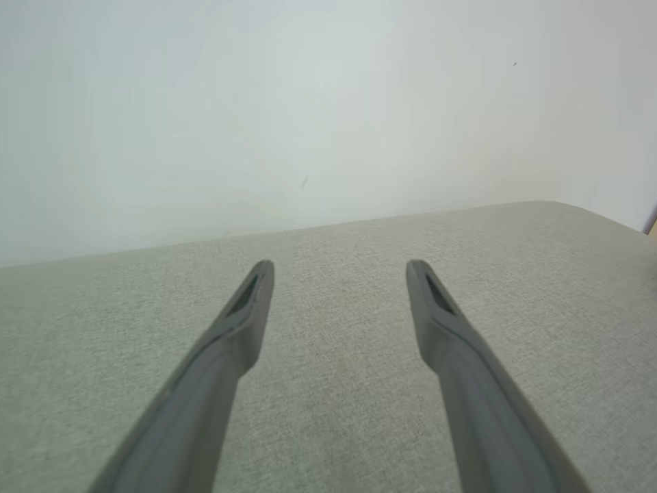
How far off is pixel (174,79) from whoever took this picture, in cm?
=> Roughly 28.5 centimeters.
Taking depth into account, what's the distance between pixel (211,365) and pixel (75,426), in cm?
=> Roughly 12.4 centimeters.
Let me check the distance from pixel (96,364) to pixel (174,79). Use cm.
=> Roughly 23.4 centimeters.
